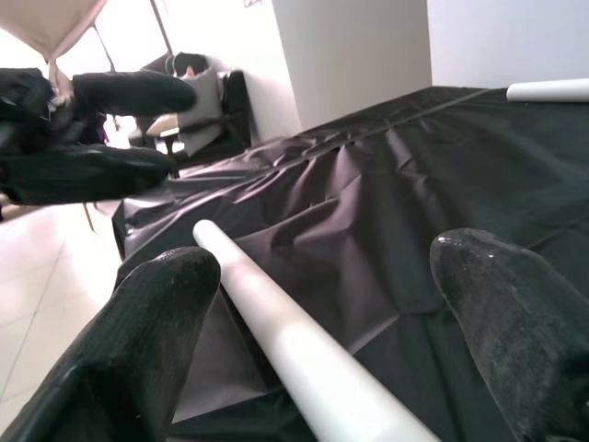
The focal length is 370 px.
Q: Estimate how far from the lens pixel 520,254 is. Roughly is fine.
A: 7 cm
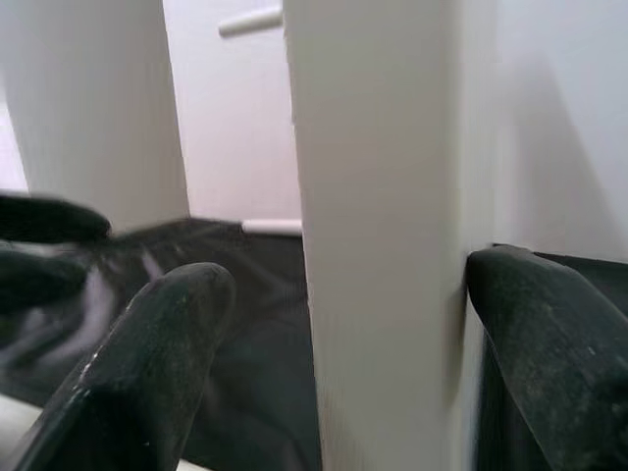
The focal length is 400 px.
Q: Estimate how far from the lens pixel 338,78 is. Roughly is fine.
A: 8 cm
